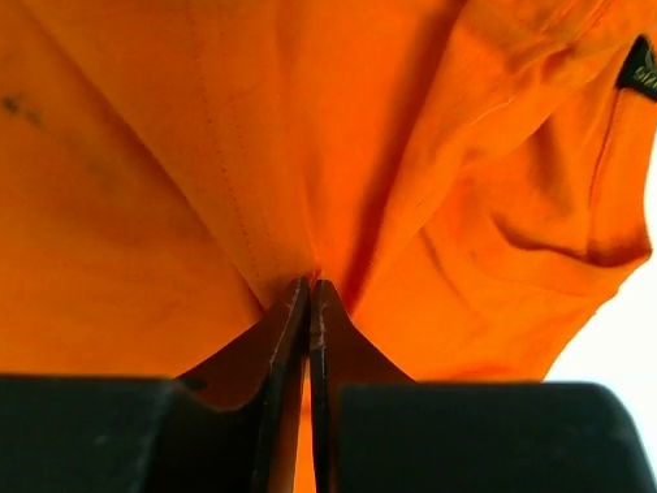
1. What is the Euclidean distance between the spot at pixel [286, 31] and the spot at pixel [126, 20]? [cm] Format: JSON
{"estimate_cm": 4.1}
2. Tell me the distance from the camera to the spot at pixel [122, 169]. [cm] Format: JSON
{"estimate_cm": 15.1}
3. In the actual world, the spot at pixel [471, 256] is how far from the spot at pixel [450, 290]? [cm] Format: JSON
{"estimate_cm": 1.6}
